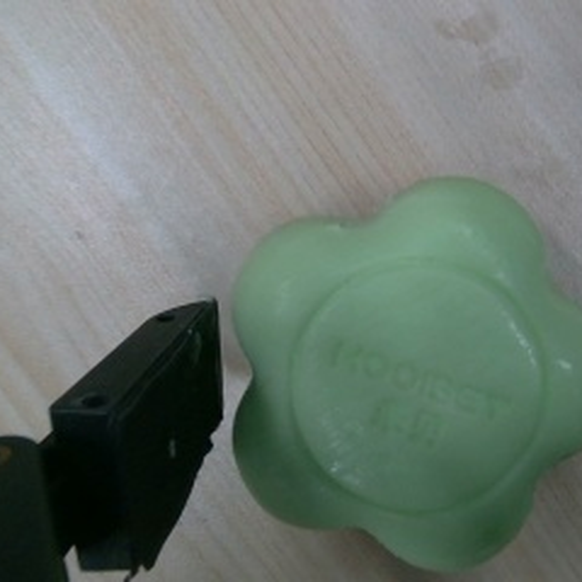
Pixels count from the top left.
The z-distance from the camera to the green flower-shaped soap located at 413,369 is 3.1 in.
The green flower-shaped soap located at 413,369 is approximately 2.3 in in width.
